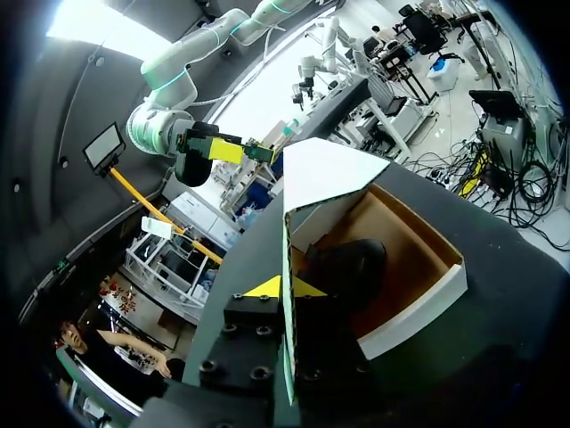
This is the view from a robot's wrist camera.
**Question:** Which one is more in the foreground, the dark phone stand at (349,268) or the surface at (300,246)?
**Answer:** The dark phone stand at (349,268) is closer to the camera.

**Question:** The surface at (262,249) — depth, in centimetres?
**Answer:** About 46 cm.

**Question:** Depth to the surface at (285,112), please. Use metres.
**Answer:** 4.27 m, roughly.

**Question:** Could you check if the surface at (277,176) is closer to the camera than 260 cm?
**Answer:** No.

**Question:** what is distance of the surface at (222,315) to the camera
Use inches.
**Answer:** Looks like 15 in.

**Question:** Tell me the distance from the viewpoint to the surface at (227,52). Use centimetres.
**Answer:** It's about 320 cm away.

